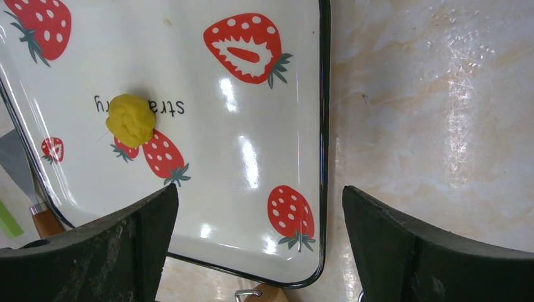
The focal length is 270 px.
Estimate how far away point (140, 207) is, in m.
0.106
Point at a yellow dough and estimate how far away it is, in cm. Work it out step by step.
Pixel: (130, 122)
Edge pixels: (125, 145), (136, 96)
Apparent span = sqrt((136 - 125)^2 + (145 - 96)^2) = 50 px
Real span ≈ 4.4 cm
Distance from the camera = focal length * real span / apparent span = 270 * 4.4 / 50 = 23.8 cm
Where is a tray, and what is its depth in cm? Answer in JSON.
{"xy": [223, 60], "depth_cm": 19.8}
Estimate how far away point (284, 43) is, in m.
0.180
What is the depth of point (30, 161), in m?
0.344
